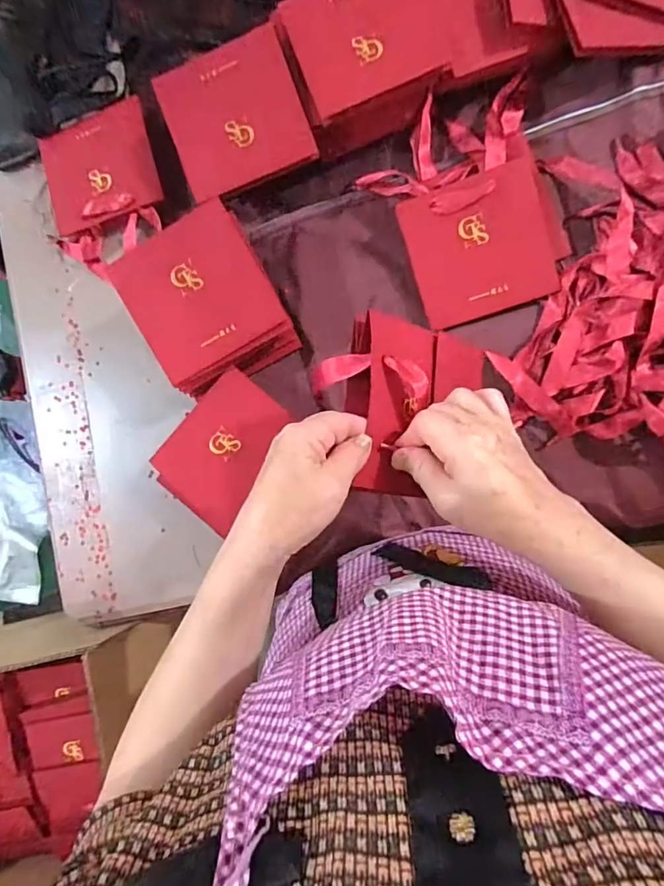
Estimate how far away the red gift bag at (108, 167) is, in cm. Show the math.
Endpoints: (48, 188), (150, 147)
Physical size: about 13.5 cm
Size in the image = sqrt((150 - 48)^2 + (188 - 147)^2) = 110 px
Focal length: about 490 px
Distance = focal length * physical size / size in the image = 490 * 13.5 / 110 = 60.1 cm
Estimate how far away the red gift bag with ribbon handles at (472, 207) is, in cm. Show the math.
Endpoints: (429, 93), (490, 315)
Physical size: about 24.8 cm
Size in the image = sqrt((490 - 429)^2 + (315 - 93)^2) = 230 px
Distance = focal length * physical size / size in the image = 490 * 24.8 / 230 = 52.8 cm
